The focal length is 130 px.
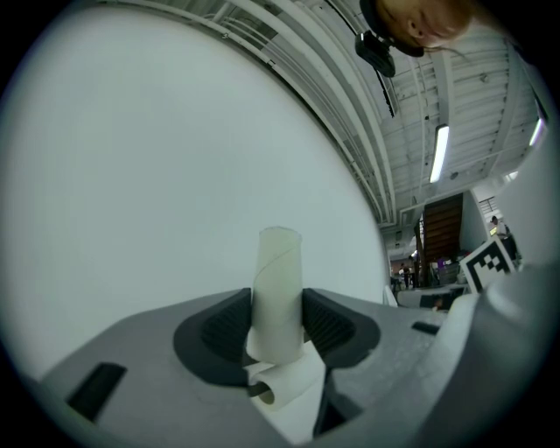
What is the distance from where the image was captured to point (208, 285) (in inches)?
7.23

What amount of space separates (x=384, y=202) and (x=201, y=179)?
2.959 meters

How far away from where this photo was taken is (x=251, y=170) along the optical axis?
1.042 ft

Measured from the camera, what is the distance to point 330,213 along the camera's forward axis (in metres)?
0.623

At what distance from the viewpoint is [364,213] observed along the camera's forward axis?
1.549 metres

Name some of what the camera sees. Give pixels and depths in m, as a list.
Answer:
- tube [278, 290]: 0.104 m

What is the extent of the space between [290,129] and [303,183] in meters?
0.318

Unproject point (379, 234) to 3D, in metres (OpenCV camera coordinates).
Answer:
(2.390, 0.283, 2.741)

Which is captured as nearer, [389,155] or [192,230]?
[192,230]

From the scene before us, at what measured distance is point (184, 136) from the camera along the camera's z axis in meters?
0.205

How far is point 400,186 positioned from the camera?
2.140 metres

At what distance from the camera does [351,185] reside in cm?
132.1

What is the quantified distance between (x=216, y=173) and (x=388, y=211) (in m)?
3.408

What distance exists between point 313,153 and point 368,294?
3.854 feet

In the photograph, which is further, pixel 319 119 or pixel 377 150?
pixel 377 150

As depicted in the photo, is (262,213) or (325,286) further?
(325,286)

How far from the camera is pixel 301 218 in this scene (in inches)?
16.68

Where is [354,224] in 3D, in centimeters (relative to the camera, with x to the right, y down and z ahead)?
(59.7, 1.0, 97.4)
